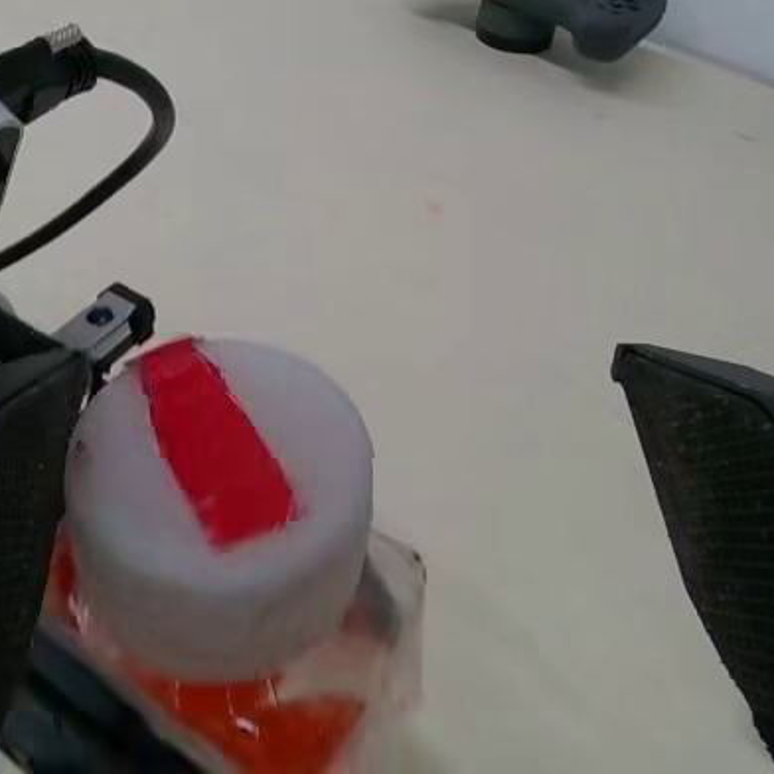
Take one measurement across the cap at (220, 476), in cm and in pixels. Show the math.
Physical size ≈ 4.6 cm
Edges: (220, 340), (220, 678)
Size in the image = 678 - 340 = 338 px
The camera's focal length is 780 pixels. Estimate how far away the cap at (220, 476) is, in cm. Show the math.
Depth = focal length × physical size / size in the image = 780 × 4.6 / 338 = 10.6 cm
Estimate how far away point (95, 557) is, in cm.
9.6
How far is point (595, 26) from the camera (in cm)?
54.4
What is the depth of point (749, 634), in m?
0.074
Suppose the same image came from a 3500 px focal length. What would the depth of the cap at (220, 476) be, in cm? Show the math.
Depth = focal length × physical size / size in the image = 3500 × 4.6 / 338 = 47.6 cm
